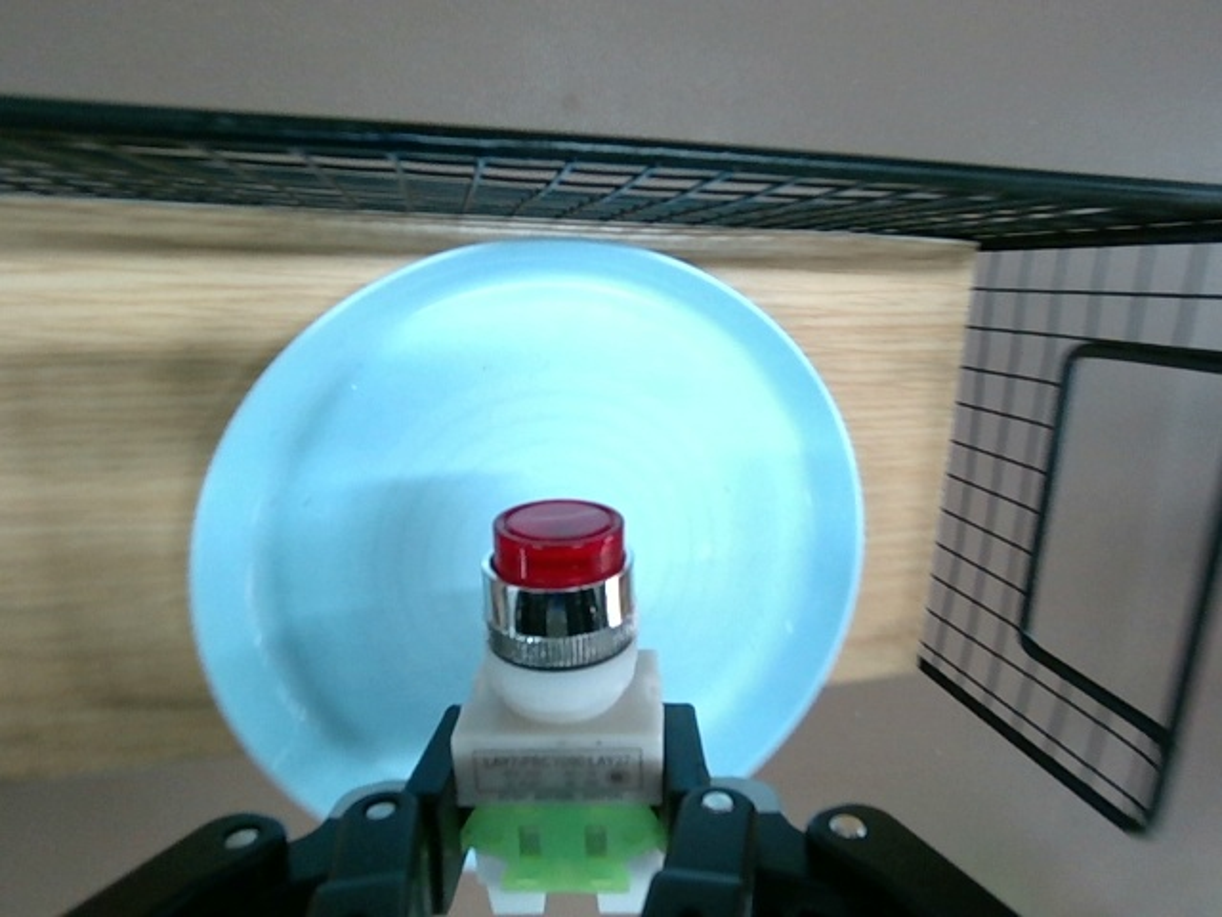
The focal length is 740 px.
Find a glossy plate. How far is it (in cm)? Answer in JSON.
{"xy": [346, 575], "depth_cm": 20.5}
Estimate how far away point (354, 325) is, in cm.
18.4
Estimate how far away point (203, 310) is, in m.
0.18
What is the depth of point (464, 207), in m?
0.18
